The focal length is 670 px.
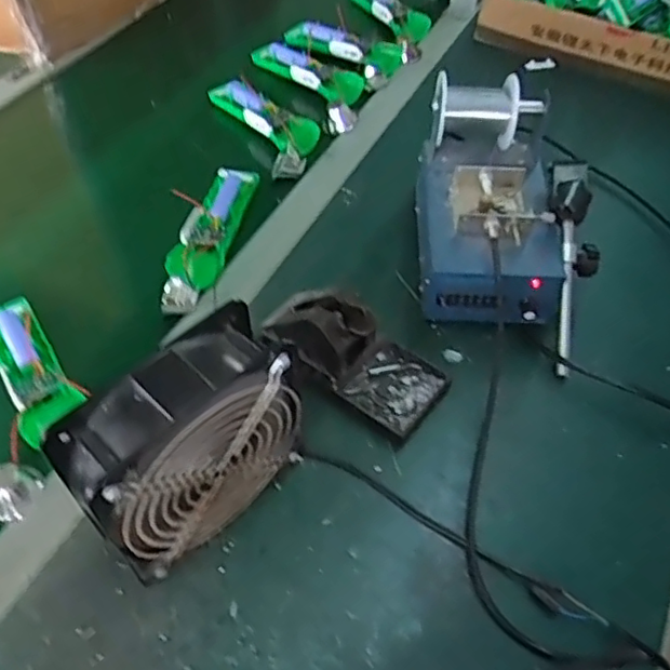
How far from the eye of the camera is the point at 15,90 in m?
0.791

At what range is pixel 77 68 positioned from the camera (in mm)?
834

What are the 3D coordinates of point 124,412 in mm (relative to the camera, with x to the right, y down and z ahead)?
(-119, 44, 376)

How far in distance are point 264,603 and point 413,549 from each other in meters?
0.106

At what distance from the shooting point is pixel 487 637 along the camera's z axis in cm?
41.8

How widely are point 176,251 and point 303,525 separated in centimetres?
27.4

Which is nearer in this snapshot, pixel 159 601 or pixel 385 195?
pixel 159 601

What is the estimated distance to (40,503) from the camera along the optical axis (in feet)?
1.572

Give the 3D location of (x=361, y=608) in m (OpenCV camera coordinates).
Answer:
(0.017, 0.179, 0.433)

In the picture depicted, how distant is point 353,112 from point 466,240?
10.33 inches

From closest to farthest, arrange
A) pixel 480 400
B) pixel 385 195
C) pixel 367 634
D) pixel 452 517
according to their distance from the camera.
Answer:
pixel 367 634 → pixel 452 517 → pixel 480 400 → pixel 385 195

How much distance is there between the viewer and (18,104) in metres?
0.813

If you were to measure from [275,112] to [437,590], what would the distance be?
0.503 meters

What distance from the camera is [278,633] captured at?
1.394 ft

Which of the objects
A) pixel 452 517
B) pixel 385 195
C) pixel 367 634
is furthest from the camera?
pixel 385 195

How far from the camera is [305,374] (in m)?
0.533

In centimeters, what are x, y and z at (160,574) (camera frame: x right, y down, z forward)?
(-11.5, 15.7, 43.7)

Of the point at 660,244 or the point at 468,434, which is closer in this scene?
the point at 468,434

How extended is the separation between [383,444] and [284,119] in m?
0.379

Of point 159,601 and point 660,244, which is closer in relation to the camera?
point 159,601

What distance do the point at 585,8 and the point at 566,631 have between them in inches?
21.19

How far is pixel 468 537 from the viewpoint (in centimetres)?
45.8

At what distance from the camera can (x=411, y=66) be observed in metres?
0.749
